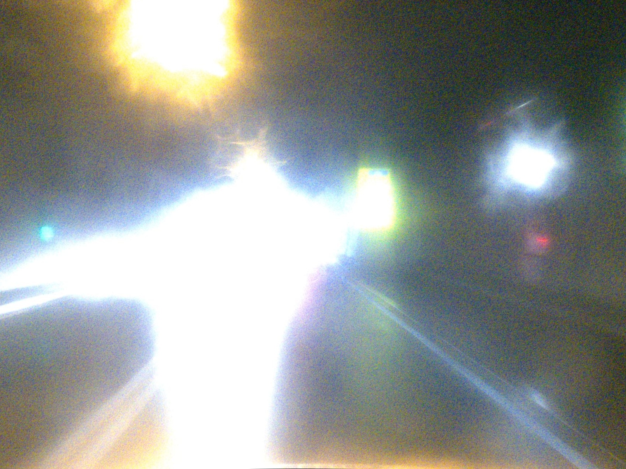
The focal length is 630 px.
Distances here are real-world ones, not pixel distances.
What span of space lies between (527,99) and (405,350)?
68.9ft

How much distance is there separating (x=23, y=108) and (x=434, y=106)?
2249cm

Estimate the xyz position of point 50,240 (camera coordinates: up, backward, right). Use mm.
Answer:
(-148, -17257, -7239)

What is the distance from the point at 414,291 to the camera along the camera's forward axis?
33.0 m

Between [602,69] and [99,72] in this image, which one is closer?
[602,69]

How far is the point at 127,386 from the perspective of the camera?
6235mm

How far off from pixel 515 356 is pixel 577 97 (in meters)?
7.43

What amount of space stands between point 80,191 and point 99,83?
6.40 metres

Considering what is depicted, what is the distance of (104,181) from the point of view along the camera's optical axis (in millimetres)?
22743

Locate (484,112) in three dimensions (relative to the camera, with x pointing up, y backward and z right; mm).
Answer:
(2504, -13685, 3705)

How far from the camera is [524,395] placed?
19.6 ft

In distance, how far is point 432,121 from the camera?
32.6 m

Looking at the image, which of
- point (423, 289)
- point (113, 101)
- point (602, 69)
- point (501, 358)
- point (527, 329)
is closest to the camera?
point (501, 358)

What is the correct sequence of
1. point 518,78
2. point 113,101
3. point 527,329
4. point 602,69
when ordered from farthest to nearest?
1. point 113,101
2. point 518,78
3. point 602,69
4. point 527,329

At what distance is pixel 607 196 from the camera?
1232 cm

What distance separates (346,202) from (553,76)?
67.2 ft

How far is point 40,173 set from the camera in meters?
16.7

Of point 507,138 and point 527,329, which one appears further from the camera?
point 507,138

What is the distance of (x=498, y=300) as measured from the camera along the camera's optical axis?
13827mm

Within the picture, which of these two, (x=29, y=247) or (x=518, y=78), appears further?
(x=29, y=247)

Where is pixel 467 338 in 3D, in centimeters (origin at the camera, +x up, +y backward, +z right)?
(-148, -948, 231)

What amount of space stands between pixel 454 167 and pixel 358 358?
10689 millimetres

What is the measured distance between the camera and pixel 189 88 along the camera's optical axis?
15.3 meters
